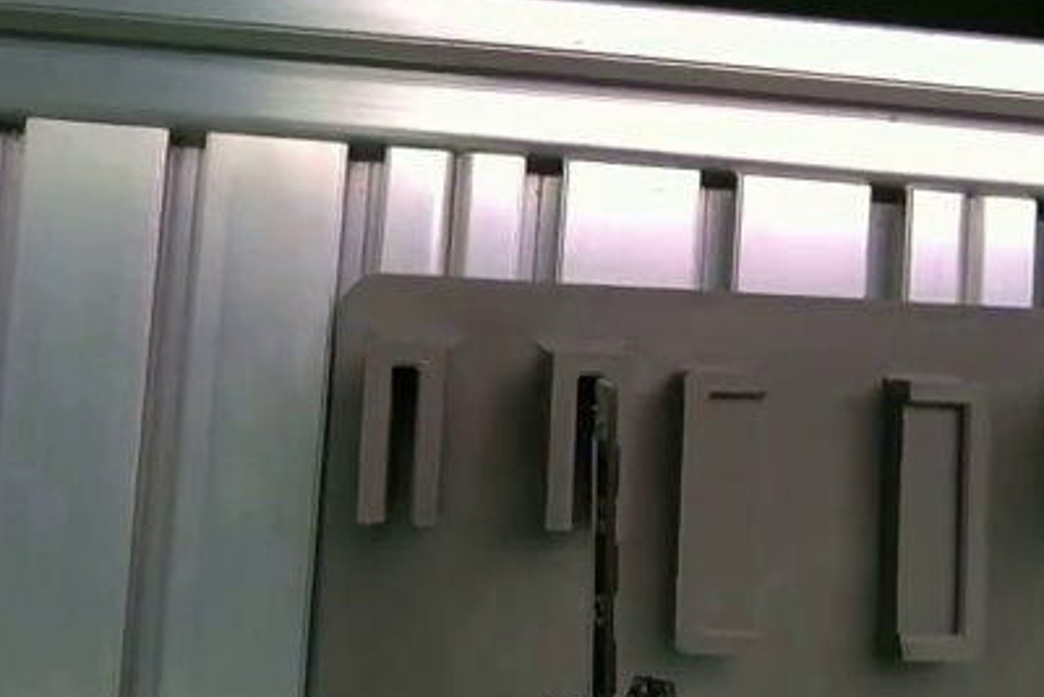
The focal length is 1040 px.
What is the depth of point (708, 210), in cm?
23.6
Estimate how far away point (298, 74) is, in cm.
22.9
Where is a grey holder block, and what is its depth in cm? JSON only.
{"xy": [935, 510], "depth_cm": 21.7}
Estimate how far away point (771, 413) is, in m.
0.225
